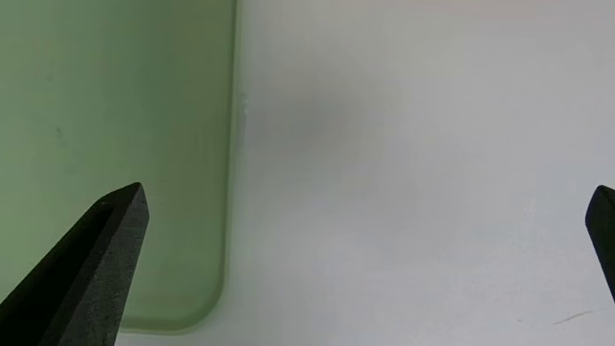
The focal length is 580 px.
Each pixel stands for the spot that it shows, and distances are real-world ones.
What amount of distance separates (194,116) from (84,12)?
0.298 ft

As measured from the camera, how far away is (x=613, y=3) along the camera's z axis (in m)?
0.335

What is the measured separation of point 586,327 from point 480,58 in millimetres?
166

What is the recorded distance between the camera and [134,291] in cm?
33.4

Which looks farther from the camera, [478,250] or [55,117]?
[55,117]

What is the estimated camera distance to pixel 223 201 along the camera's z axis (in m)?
0.337

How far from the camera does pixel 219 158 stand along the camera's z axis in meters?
0.339

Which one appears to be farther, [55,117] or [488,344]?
[55,117]

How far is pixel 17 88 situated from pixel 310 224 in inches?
7.60

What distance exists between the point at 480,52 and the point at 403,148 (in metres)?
0.070

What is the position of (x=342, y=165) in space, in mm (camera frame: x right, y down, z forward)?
(20, -3, 335)

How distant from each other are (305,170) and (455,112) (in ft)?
0.303

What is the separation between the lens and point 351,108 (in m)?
0.339

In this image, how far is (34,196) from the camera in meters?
0.343

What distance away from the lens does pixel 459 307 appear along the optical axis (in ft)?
1.059

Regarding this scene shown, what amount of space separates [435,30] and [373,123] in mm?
64

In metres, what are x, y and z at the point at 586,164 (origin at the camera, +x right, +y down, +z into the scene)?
(0.159, -0.005, 0.327)

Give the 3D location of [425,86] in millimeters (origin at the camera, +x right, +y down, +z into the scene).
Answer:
(68, -49, 337)

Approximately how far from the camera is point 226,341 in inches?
12.97

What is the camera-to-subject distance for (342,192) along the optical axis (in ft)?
1.095
